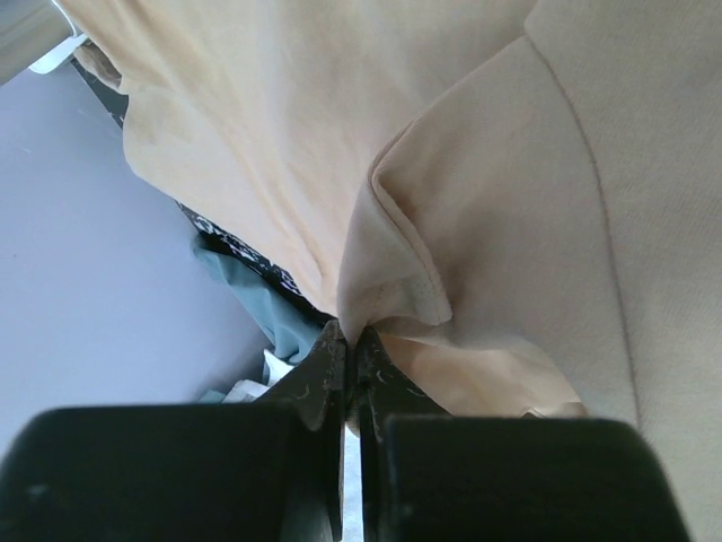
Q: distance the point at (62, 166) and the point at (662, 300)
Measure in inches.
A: 17.5 inches.
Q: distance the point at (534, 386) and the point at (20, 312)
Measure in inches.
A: 16.5 inches.
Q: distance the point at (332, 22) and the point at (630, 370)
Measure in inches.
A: 6.7 inches.
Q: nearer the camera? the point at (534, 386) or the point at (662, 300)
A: The point at (662, 300).
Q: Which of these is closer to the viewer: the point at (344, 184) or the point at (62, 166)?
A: The point at (344, 184).
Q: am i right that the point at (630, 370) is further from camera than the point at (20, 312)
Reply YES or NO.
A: NO.
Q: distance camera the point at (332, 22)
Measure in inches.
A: 6.0 inches.
